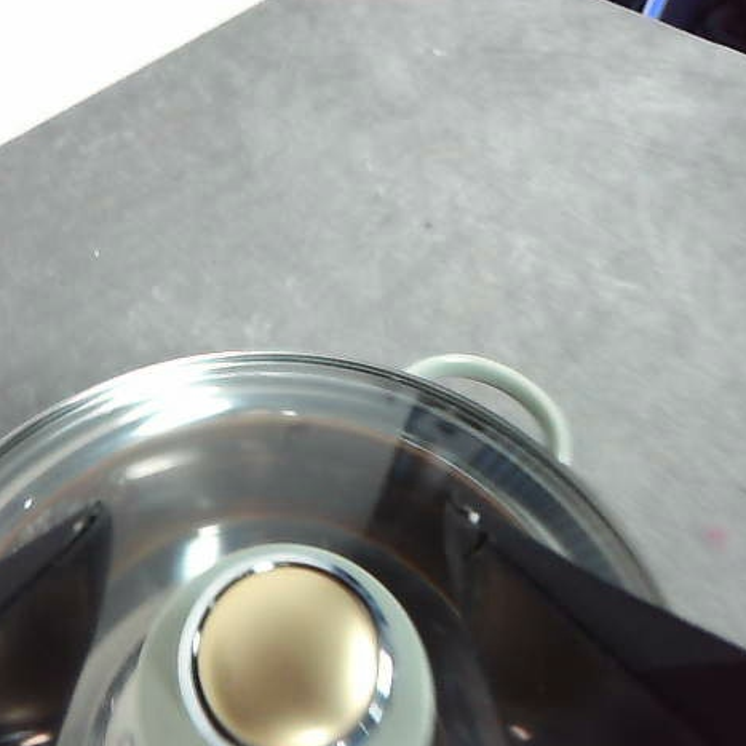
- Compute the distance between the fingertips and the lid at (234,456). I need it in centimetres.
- 13.6 centimeters.
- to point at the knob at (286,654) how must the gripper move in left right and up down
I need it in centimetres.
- 0.2 centimeters right / 3.9 centimeters down.
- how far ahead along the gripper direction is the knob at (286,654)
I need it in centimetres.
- 1.1 centimeters.
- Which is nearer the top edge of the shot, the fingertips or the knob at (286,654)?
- The fingertips.
